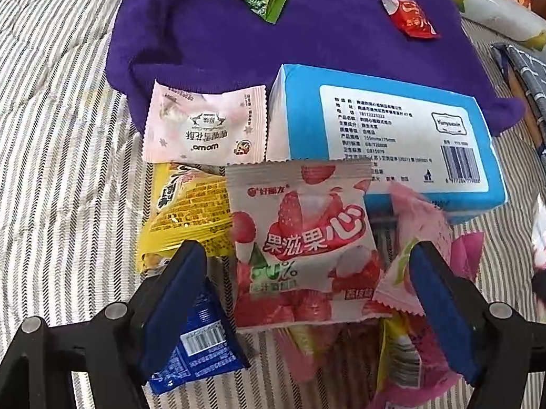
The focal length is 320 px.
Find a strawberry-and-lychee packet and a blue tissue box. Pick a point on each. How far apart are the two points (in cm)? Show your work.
Strawberry-and-lychee packet: at (302, 232), depth ≈ 12.7 cm
Blue tissue box: at (387, 137), depth ≈ 17.6 cm
Offset across the image ≈ 6.2 cm
Depth offset = 17.6 - 12.7 = 4.9 cm
Total distance = sqrt(offset across the image^2 + depth offset^2) = sqrt(6.2^2 + 4.9^2) = 7.9 cm
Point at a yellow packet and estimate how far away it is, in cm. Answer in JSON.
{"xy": [186, 211], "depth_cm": 14.3}
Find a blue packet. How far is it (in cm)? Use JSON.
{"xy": [194, 347], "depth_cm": 13.5}
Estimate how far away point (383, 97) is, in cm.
19.0
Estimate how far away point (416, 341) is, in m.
0.120
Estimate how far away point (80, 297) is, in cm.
13.6
